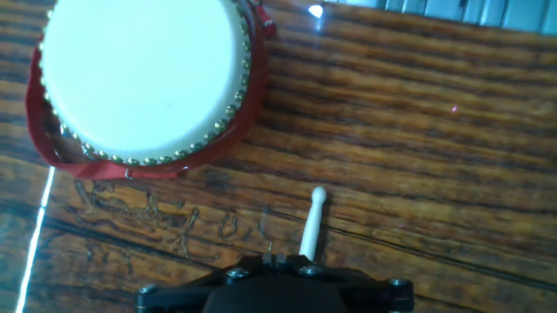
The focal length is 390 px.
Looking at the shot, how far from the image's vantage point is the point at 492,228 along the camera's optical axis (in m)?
0.399

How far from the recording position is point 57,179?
1.387 ft

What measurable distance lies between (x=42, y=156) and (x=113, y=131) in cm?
14.9

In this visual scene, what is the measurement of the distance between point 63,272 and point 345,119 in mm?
342

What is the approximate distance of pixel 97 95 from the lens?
302 mm

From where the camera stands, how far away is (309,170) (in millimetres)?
409

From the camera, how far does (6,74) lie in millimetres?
428

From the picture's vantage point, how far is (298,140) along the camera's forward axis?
41.0 cm

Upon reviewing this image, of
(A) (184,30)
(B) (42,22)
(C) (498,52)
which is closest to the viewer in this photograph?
(A) (184,30)

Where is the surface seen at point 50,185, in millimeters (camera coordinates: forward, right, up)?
(423, -248, -35)

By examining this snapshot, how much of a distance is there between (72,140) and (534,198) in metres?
0.480

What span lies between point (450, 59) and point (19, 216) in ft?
1.584

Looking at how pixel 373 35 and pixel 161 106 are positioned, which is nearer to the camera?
pixel 161 106

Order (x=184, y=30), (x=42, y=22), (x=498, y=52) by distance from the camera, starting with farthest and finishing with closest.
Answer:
(x=42, y=22) → (x=498, y=52) → (x=184, y=30)

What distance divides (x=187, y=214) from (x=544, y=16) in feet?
1.371

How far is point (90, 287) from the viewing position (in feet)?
1.379

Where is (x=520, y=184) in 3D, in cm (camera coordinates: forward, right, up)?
(39.8, 24.1, -3.2)

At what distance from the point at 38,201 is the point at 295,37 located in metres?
0.325

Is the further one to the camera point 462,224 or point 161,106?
point 462,224

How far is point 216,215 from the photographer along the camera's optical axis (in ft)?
1.359

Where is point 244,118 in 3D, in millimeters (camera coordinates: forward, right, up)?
(336, -32, 29)

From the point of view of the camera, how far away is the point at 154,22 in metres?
0.299
